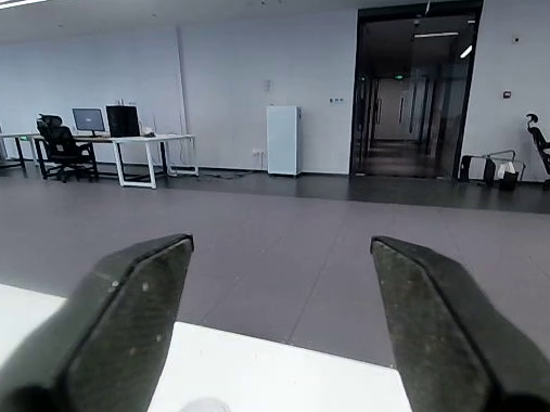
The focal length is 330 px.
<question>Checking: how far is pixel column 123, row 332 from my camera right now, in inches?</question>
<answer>2.6 inches</answer>
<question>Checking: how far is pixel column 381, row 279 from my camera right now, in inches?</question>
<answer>3.6 inches</answer>
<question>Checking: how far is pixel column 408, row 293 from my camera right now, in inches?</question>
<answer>3.0 inches</answer>
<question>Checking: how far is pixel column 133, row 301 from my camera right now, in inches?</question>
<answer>2.7 inches</answer>
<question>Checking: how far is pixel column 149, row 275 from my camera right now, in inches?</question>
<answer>3.0 inches</answer>
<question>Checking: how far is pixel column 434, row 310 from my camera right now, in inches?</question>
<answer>2.6 inches</answer>
